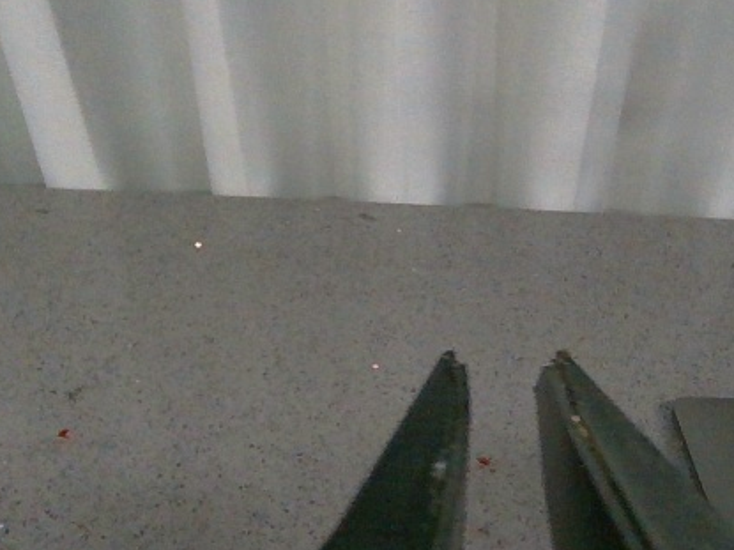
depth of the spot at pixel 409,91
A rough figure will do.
57 cm.
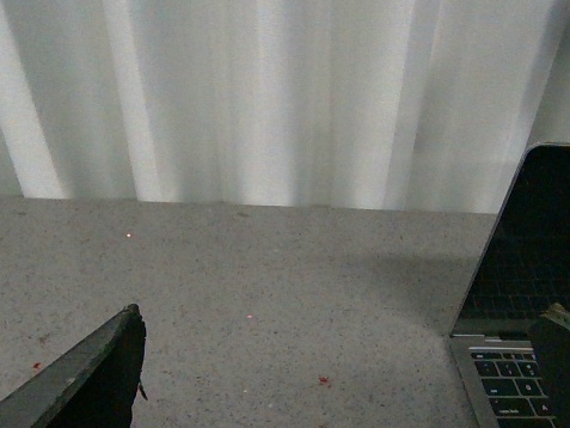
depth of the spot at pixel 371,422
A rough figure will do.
36 cm.
